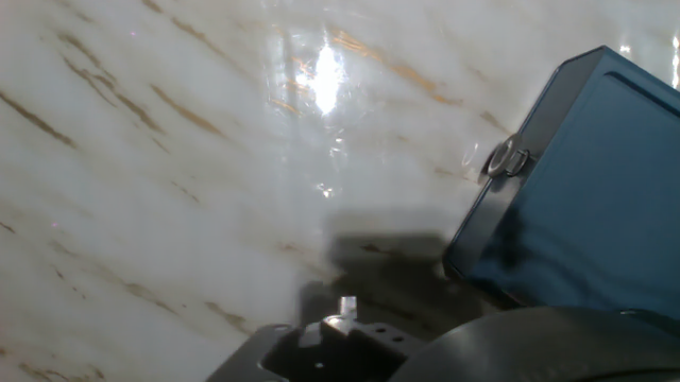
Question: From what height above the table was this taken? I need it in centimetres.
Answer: The lens's height over the table is 42.5 centimeters.

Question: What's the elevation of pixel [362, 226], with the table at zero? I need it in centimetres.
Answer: Pixel [362, 226] is 0.0 centimeters above the table.

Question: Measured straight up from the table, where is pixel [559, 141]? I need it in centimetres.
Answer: Relative to the table, the height of pixel [559, 141] is 7.6 centimeters.

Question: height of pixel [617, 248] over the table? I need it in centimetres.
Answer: Relative to the table, the height of pixel [617, 248] is 7.1 centimeters.

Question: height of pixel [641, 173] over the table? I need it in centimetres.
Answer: Relative to the table, the height of pixel [641, 173] is 7.3 centimeters.

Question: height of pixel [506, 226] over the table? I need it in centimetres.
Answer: Pixel [506, 226] is 7.4 centimeters above the table.

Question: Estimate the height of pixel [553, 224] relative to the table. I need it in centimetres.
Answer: Pixel [553, 224] is 7.3 centimeters above the table.

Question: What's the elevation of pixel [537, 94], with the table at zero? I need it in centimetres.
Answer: Relative to the table, the height of pixel [537, 94] is 0.0 centimeters.

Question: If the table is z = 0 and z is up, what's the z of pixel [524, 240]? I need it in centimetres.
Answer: Pixel [524, 240] is 7.3 centimeters above the table.

